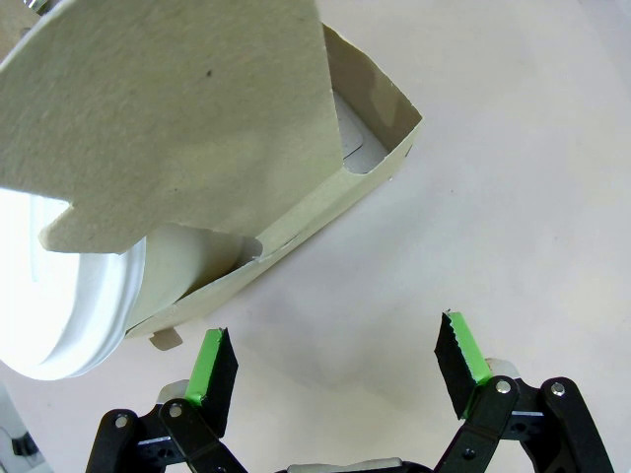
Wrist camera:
<question>i need the depth for the point at x=515, y=58
Tell me briefly.</question>
<answer>The point at x=515, y=58 sits about 0.228m away.</answer>
<question>How far is the point at x=602, y=354 from where the picture was taken? Tell me briefly.</question>
<answer>Maybe 0.204m.</answer>
<question>How far does the camera sit from the point at x=342, y=340? Tell me briefly.</question>
<answer>That's 0.234m.</answer>
<question>When you look at this picture and think about how far things are from the camera, which would you say is nearer, the point at x=382, y=423 or the point at x=126, y=424? Tell me briefly.</question>
<answer>It looks like the point at x=126, y=424 is nearer.</answer>
<question>Tell me how far into the scene the point at x=321, y=257 sits, measured from the camera. Tell me briefly.</question>
<answer>I'd say 0.240m.</answer>
<question>I want to know how far the point at x=143, y=353 is from the camera. Tell me briefly.</question>
<answer>0.254m or so.</answer>
